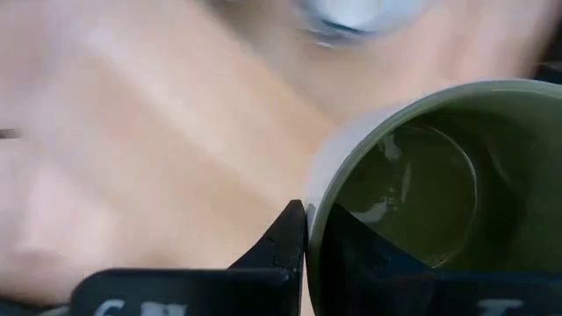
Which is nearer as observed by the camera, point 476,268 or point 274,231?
point 274,231

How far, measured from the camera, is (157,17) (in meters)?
0.245

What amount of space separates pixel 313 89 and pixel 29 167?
1.047 ft

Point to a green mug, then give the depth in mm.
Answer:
(413, 193), 142 mm

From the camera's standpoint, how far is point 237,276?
35 mm

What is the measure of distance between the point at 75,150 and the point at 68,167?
21mm

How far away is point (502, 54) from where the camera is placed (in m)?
0.297

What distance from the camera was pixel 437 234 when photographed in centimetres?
14.3

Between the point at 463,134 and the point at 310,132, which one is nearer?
the point at 463,134

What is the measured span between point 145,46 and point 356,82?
20.5 cm

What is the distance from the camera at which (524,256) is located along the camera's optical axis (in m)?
0.120

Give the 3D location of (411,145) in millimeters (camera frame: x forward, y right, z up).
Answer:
(140, 63, 8)

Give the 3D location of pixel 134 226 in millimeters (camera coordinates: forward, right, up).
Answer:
(286, -150, -67)

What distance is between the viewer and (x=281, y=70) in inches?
11.61

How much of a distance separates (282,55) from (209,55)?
0.078 metres

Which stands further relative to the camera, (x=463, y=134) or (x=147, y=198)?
(x=147, y=198)

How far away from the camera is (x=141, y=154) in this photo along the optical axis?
26.8cm

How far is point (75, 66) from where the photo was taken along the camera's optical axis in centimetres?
29.0
